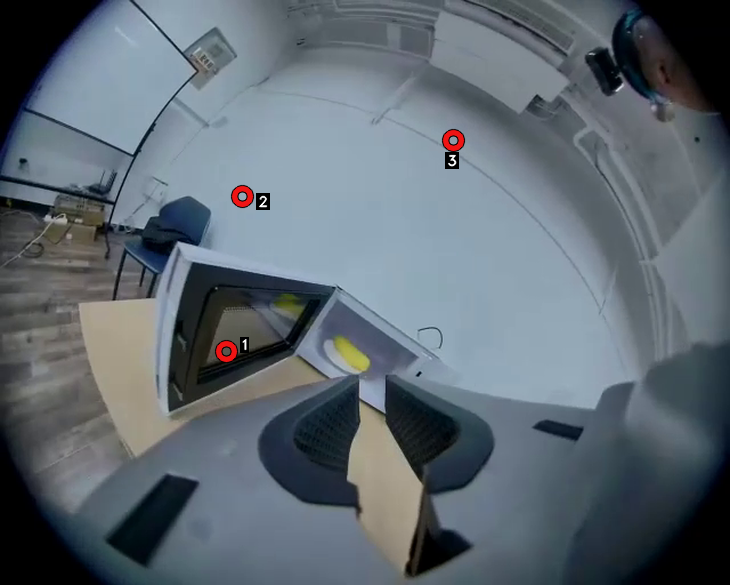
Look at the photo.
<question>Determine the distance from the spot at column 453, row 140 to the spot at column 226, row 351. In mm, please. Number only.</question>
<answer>1556</answer>
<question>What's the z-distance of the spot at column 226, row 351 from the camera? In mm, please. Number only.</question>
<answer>207</answer>
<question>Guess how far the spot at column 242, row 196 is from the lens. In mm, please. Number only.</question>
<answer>978</answer>
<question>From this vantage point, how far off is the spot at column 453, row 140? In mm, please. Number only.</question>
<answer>887</answer>
